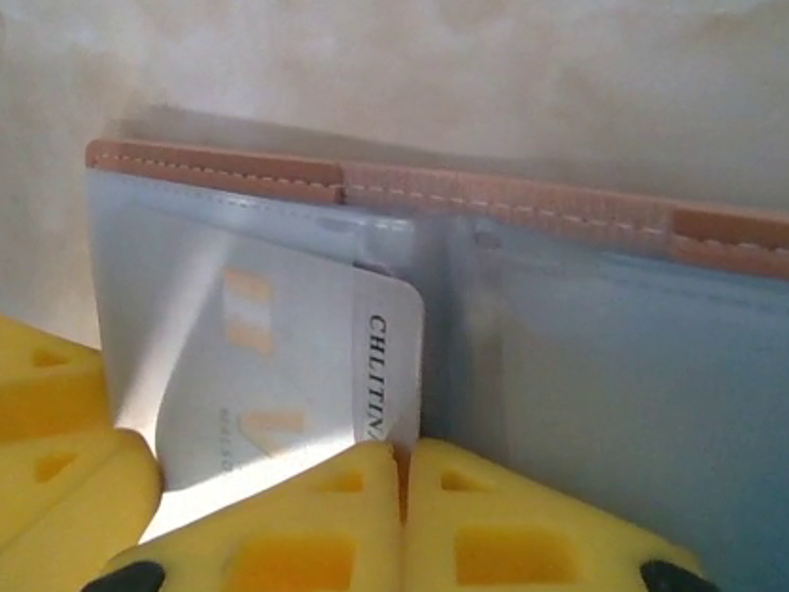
The lateral and vertical move bringing the gripper in line with the card holder at (769, 388) is 3.6 centimeters to the right and 2.4 centimeters up.
